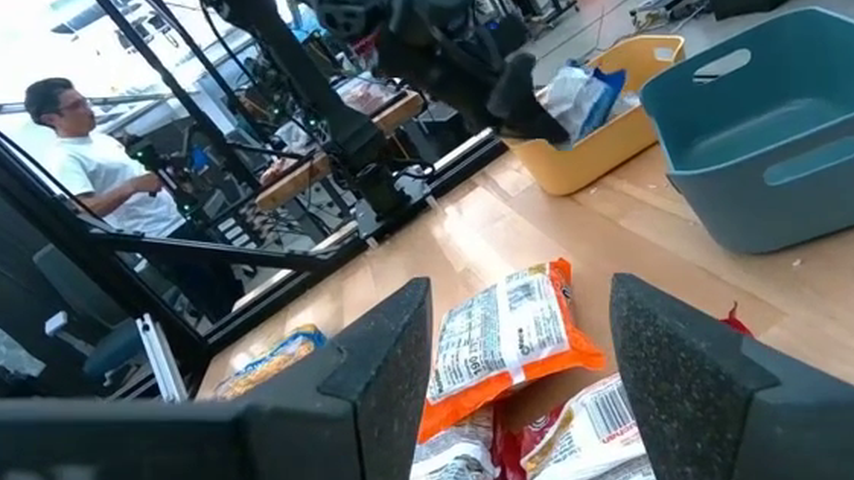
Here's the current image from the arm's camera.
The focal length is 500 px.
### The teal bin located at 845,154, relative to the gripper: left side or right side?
right

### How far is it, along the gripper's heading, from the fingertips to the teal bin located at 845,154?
roughly 0.172m

